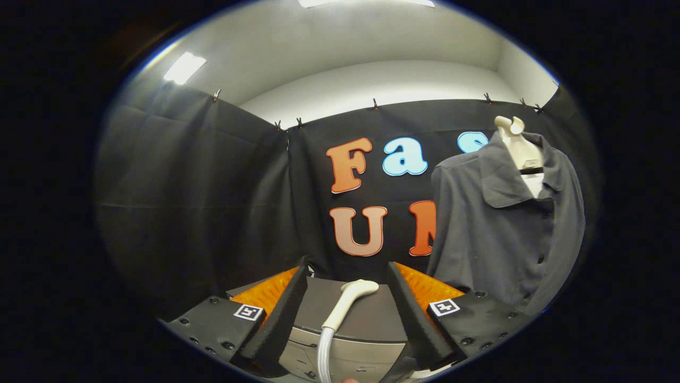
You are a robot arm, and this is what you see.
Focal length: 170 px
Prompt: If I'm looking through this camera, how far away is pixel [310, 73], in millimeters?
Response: 1502 millimeters.

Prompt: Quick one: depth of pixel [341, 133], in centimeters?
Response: 107.6 centimeters.

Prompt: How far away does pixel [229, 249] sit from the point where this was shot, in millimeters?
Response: 639 millimeters.

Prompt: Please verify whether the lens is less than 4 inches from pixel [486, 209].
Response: No.

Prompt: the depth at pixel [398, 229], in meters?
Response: 0.841 meters.

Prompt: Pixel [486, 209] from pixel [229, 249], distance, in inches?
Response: 36.9 inches.

